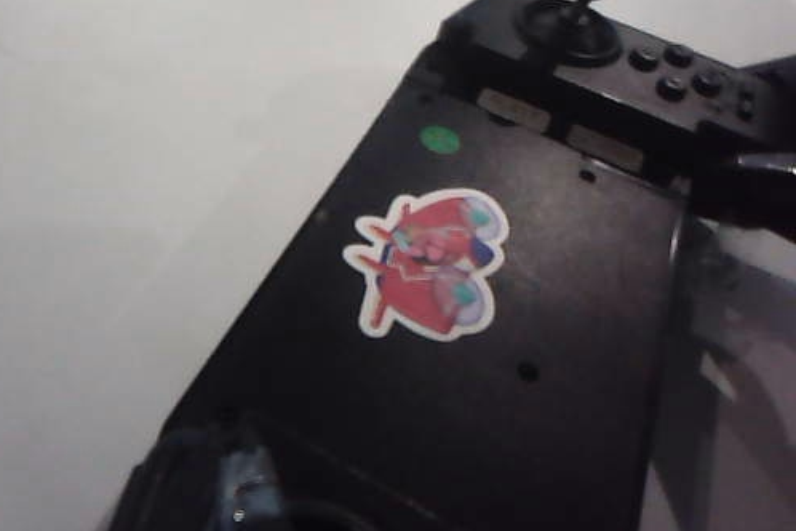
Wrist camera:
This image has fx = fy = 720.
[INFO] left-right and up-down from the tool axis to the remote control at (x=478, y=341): 4.6 centimeters right, then 2.4 centimeters down
